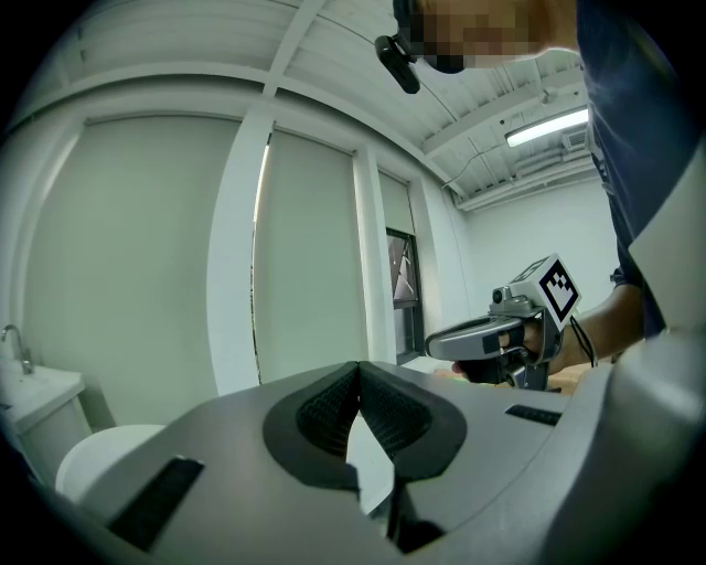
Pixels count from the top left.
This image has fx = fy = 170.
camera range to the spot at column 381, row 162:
150 cm
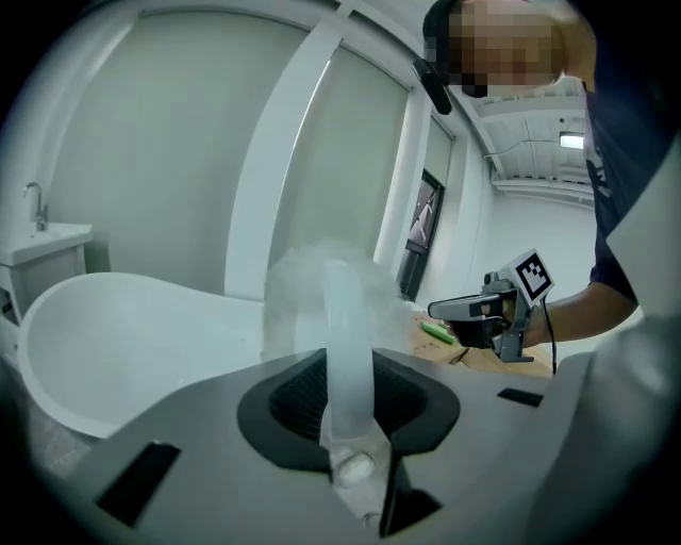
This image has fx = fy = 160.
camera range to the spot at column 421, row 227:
174 cm
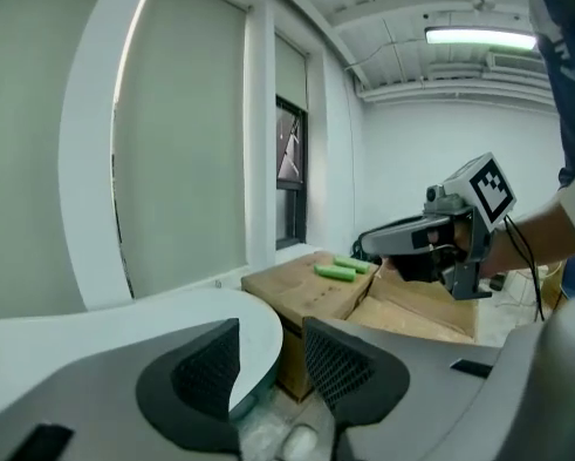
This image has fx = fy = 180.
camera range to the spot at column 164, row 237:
80 cm
